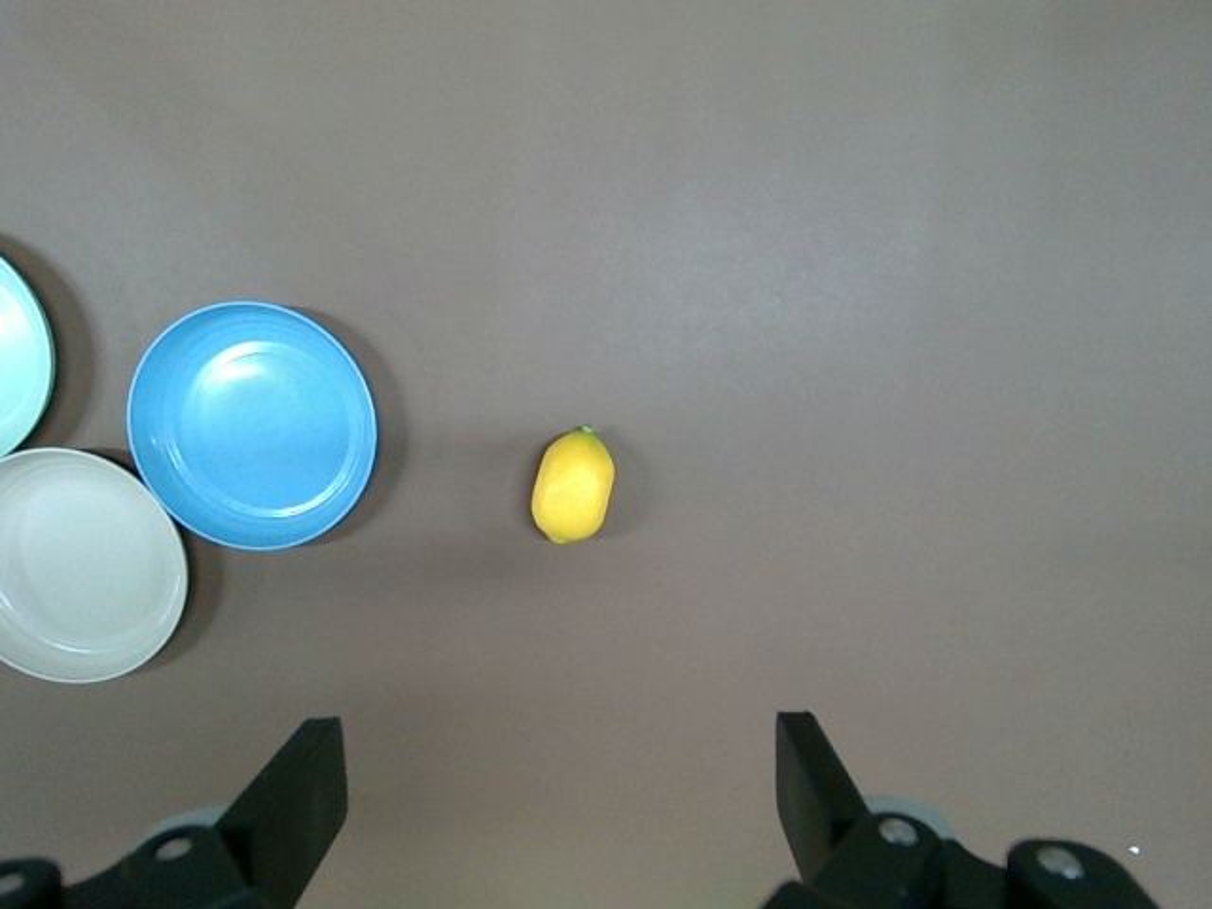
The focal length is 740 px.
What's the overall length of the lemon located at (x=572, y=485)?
9.2 centimeters
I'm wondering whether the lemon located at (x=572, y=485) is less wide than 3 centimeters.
no
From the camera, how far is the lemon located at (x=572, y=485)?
54.3 centimeters
